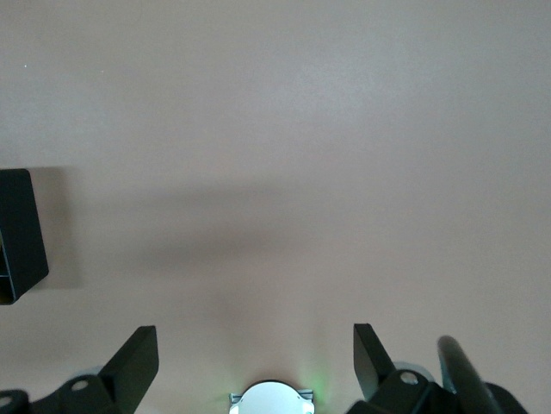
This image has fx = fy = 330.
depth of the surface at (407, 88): 59.3cm
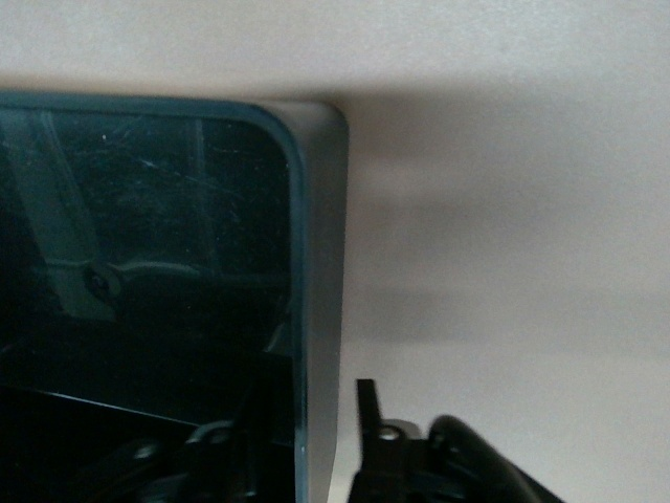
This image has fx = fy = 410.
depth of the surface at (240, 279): 22.2cm
